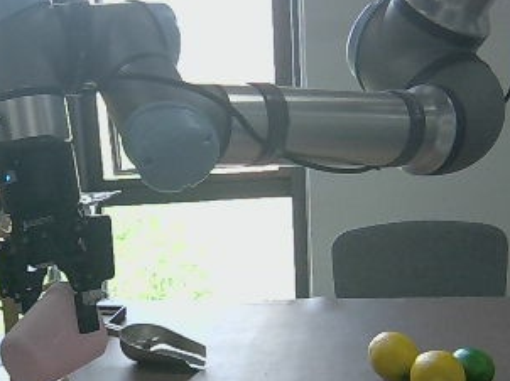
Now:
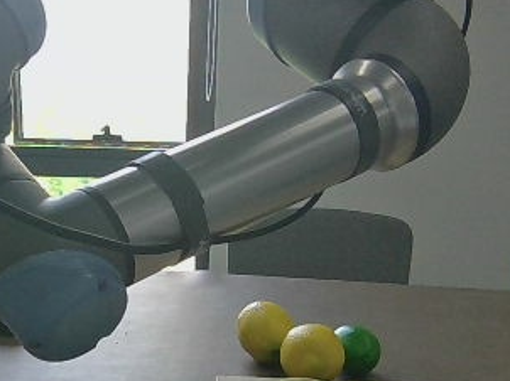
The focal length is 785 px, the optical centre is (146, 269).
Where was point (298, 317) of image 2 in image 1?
[420, 343]
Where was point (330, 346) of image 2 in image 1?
[453, 369]
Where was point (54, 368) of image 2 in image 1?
out of view
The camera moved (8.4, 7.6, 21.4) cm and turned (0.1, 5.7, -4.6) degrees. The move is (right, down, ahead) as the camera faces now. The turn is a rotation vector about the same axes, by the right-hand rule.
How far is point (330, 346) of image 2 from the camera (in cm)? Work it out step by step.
Same point in image 1: (453, 369)
Lens distortion: small
Without the rotation = (453, 369) rotated by (-0.1, -5.7, 4.6) degrees = (358, 388)
Disparity in y = 388 − 346 = 42 px
Pixels from centre = 388 − 269 = 119 px
Depth = (focal length × move down − pixels from centre × move ahead) ÷ disparity = (785 × 7.6 − 119 × 21.4) ÷ 42 = (5966 − 2546.6) ÷ 42 = 3419.4 ÷ 42 = 81.4 cm
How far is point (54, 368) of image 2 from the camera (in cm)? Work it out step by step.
Same point in image 1: out of view, so can't triangulate
Estimated depth ≈ 87.7 cm
